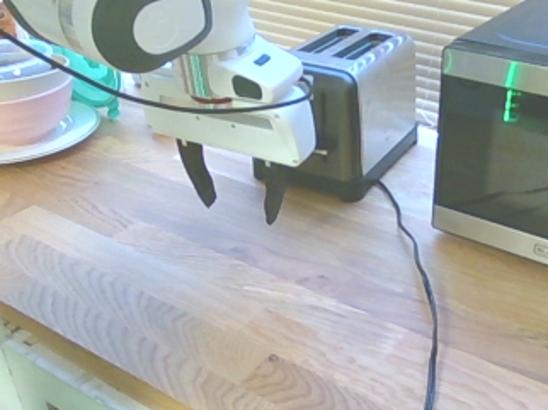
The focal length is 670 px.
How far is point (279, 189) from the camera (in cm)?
74.2
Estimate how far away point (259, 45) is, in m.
0.665
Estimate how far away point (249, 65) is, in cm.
63.8
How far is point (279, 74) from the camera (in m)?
0.640
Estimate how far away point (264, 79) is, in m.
0.629
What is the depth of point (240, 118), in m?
0.682
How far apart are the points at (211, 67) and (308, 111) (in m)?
0.104
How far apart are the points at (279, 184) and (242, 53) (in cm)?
15.9
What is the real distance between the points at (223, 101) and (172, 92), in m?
0.071
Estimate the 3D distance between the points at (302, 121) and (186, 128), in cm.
14.3
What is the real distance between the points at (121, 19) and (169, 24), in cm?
4.0
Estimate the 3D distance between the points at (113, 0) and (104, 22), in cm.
1.8
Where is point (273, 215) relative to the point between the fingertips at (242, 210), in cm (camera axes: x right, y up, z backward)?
4.1, -0.5, 3.3
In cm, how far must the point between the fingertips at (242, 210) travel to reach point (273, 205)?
6.1
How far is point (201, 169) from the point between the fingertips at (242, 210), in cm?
6.7
